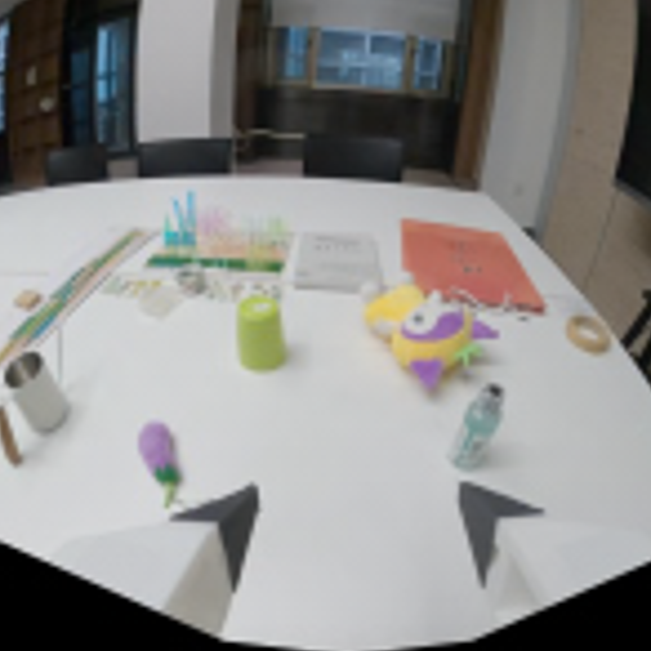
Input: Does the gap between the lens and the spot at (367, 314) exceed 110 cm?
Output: no
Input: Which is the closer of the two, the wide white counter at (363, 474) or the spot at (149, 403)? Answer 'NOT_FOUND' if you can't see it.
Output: wide white counter at (363, 474)
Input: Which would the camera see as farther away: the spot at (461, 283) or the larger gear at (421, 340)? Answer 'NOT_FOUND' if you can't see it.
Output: NOT_FOUND
